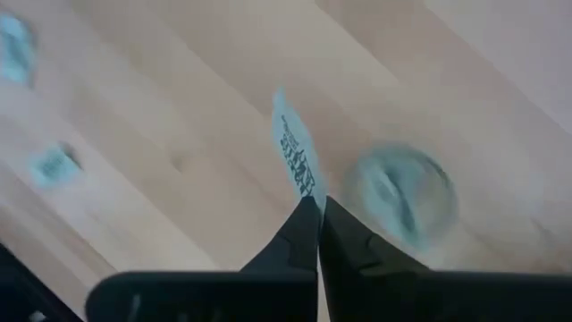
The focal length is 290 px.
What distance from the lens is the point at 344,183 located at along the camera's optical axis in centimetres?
24.0

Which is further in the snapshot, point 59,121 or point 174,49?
point 59,121

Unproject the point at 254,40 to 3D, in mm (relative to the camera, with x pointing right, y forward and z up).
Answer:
(-25, 232, 97)

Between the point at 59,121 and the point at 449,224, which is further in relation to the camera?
the point at 59,121

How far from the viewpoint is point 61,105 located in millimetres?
283

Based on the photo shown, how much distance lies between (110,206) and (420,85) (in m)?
0.308

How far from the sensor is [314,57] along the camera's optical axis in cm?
22.6

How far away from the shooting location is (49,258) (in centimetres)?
32.6

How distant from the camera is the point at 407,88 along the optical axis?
216 millimetres

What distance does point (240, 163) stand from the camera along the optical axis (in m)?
0.255

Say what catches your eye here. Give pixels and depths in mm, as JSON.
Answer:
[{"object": "smaller glassy cup", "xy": [399, 193], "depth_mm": 232}]

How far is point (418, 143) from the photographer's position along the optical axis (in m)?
0.222

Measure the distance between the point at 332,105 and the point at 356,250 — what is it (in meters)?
0.179

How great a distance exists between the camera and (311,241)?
6.8 centimetres

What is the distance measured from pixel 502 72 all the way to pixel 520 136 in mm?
48

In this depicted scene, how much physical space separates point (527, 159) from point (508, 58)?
0.242 feet

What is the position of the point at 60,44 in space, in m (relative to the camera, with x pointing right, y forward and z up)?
(-0.212, 0.270, 0.110)
